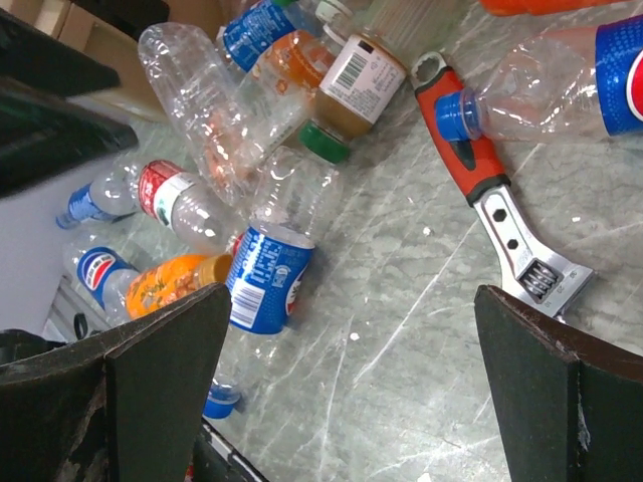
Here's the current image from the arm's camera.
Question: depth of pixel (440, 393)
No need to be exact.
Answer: around 27 cm

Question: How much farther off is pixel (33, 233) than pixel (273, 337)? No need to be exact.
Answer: around 34 cm

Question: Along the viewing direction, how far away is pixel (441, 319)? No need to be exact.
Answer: around 28 cm

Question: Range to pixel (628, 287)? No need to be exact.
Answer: around 21 cm

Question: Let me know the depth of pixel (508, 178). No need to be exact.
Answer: around 27 cm

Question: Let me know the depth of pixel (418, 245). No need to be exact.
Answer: around 30 cm

